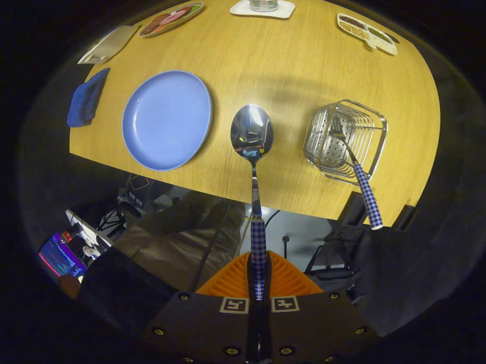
Q1. I need to know which is nearer the camera, the spoon at column 252, row 132 or the blue plate at column 166, row 119.
A1. The spoon

Q2. In this picture, how far from the camera is the fork at column 358, row 170 in cm?
A2. 16 centimetres

Q3. Of point column 263, row 70 and point column 202, row 198, which one is farther from the camera?
A3. Point column 202, row 198

Q4. camera to point column 363, row 88 distance pls
(Unit: cm)
A4. 19 centimetres

Q5. How distant is the spoon at column 252, row 132 from point column 207, row 83 in cm?
A5. 18 centimetres

Q6. Camera-wise, point column 313, row 280 or point column 299, row 100, which is closer?
A6. Point column 299, row 100

